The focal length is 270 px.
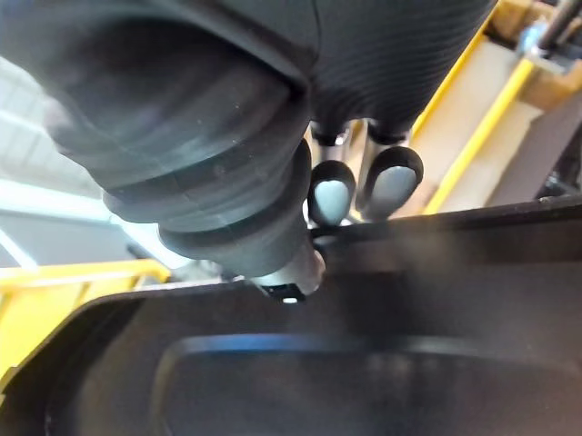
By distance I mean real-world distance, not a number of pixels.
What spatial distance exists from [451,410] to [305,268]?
90 mm

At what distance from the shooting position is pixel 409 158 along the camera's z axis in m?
0.10

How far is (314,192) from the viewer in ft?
0.36

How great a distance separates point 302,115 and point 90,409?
8.28 inches

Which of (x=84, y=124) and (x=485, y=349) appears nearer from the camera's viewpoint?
(x=84, y=124)

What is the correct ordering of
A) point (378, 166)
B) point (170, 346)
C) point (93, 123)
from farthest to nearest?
1. point (170, 346)
2. point (378, 166)
3. point (93, 123)

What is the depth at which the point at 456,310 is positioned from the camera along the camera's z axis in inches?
4.71

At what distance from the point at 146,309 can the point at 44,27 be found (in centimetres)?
15.3

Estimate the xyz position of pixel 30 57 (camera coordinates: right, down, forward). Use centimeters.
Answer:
(-3.8, -2.6, 4.1)

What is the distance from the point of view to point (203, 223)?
6.4cm

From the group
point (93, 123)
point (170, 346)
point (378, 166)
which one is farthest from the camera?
point (170, 346)

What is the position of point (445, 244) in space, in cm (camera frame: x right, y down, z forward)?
(7.0, 0.6, 12.0)

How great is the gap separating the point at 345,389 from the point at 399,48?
131mm

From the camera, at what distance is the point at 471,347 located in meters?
0.12

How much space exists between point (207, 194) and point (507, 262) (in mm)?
124

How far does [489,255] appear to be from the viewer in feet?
0.38

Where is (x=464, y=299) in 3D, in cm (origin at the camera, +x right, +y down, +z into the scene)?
(7.7, 3.0, 11.9)

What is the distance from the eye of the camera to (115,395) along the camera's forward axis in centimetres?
16.3

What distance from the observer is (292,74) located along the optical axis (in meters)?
0.06

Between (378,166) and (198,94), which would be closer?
(198,94)

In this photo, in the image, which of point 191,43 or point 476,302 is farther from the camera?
point 476,302

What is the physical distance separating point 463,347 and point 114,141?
143mm

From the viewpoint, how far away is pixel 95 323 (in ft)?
0.56
